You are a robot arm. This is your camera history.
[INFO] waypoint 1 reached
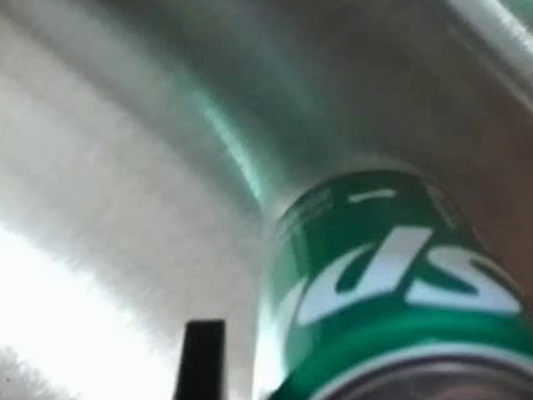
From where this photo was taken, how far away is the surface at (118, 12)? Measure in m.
0.211 m
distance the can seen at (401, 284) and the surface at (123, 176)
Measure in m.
0.086 m
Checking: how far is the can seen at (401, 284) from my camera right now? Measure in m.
0.155 m
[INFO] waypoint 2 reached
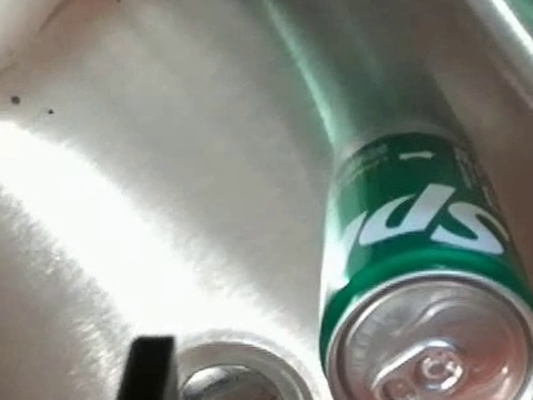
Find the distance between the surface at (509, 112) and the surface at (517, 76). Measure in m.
0.011 m
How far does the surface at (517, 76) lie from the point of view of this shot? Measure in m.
0.277 m
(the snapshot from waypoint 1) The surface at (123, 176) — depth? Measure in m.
0.218 m
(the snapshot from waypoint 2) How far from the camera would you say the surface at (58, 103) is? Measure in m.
0.275 m
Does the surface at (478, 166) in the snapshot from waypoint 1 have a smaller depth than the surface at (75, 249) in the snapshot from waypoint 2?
Yes
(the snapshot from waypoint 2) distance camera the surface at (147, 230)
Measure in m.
0.286 m
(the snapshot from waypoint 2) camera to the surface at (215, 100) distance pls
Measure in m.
0.273 m
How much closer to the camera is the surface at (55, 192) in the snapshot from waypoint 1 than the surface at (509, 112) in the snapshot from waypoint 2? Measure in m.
0.061 m
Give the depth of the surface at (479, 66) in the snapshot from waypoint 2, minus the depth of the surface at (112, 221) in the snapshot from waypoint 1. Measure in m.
0.055 m
